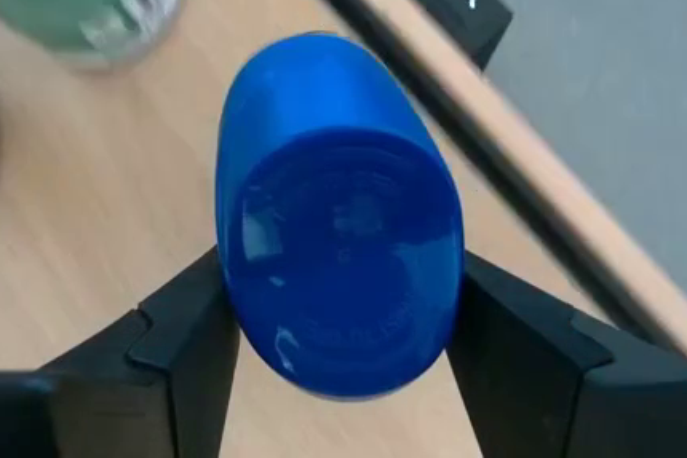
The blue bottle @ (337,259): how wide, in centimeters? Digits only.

3.7

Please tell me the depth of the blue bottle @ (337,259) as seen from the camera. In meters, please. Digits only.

0.078

